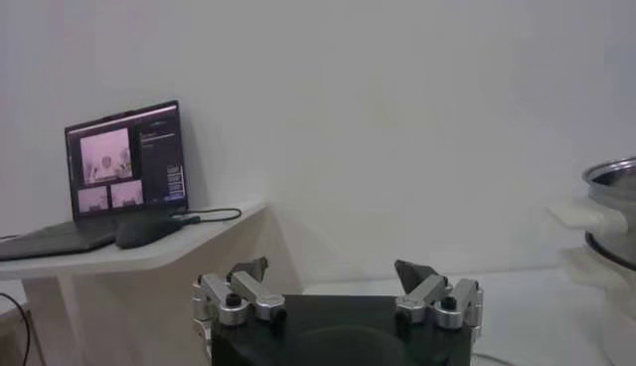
Q1. does the surface at (274, 161) sit closer to the lens than the surface at (570, 161) does
True or false?
A1. False

Q2. the depth at the surface at (329, 64)?
A2. 67.1 centimetres

Q3. Work out how far the surface at (506, 88) is from the camera's viewpoint.
A3. 59.0 centimetres

Q4. Please report the distance between the lens and the surface at (309, 253).
A4. 73.8 centimetres

Q5. depth of the surface at (419, 247)
A5. 67.0 centimetres

Q6. dist the surface at (570, 161) to the surface at (309, 253)?
A6. 53.5 centimetres

